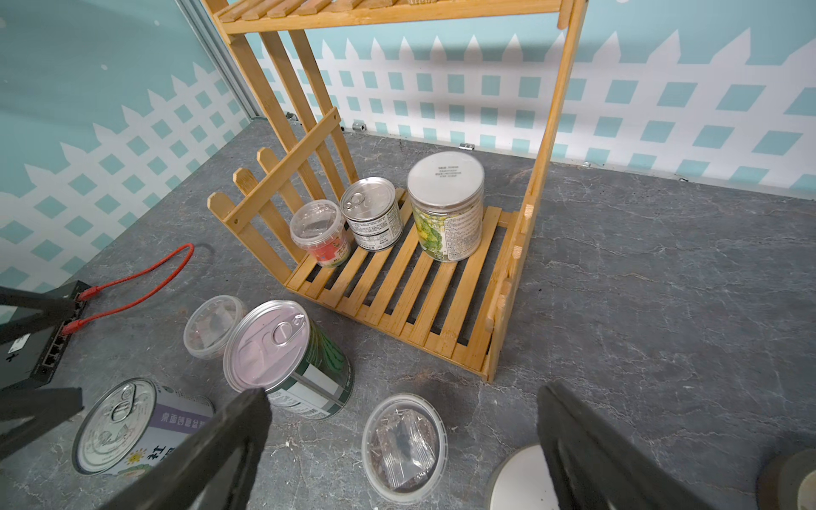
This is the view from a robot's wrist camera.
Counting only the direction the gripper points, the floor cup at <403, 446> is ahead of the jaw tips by 8 centimeters.
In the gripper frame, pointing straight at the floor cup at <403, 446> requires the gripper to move down.
